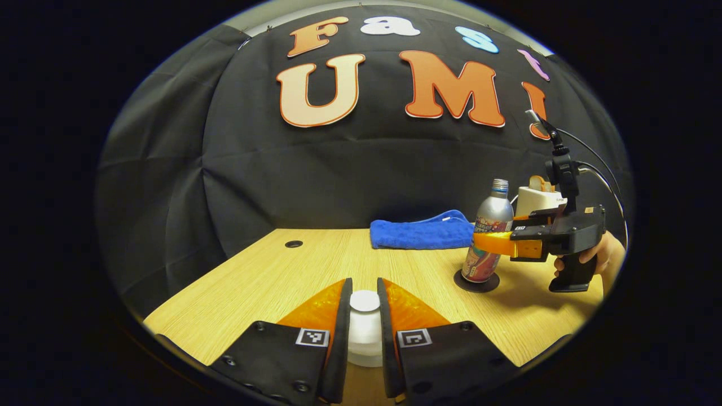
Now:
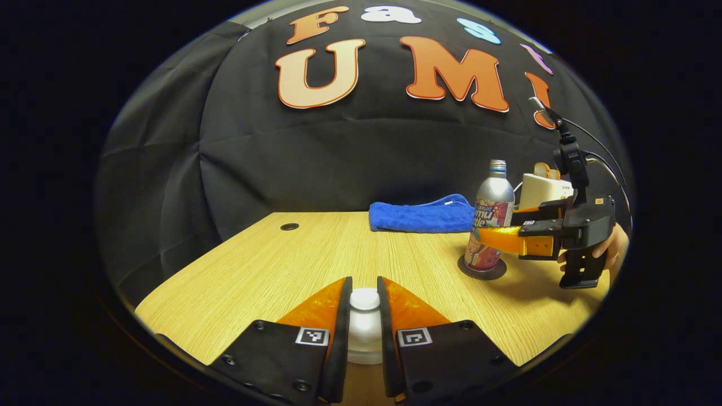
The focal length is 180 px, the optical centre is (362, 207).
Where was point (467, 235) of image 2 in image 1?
[464, 251]
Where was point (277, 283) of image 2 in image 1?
[287, 299]
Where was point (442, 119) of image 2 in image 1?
[440, 138]
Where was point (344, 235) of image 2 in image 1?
[347, 253]
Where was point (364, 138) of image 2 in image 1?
[365, 158]
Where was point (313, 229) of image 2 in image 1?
[317, 246]
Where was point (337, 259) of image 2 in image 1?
[341, 276]
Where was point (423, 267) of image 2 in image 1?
[422, 283]
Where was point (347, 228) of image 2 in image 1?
[350, 246]
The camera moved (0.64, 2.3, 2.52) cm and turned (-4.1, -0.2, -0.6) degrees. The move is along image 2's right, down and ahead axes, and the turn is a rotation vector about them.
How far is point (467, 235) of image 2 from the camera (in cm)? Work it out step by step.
Match in image 1: (464, 251)
Lens distortion: too large to triangulate
Estimated depth ≈ 40.3 cm
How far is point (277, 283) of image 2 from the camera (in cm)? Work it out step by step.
Match in image 1: (287, 299)
Lens distortion: too large to triangulate
Estimated depth ≈ 25.3 cm
